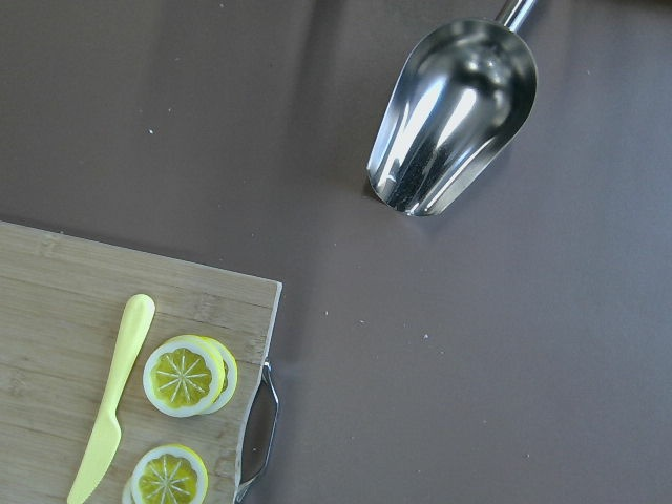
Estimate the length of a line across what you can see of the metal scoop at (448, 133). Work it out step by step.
Physical size ≈ 14.7 cm
Opposite edges: (417, 215), (493, 21)
Size in the image = sqrt((493 - 417)^2 + (215 - 21)^2) = 208 px
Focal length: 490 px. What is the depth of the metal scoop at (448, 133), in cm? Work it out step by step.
Depth = focal length * physical size / size in the image = 490 * 14.7 / 208 = 34.6 cm
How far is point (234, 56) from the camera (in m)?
0.40
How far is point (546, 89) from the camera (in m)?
0.39
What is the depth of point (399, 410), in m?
0.39
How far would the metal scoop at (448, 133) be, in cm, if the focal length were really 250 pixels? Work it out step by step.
Depth = focal length * physical size / size in the image = 250 * 14.7 / 208 = 17.7 cm
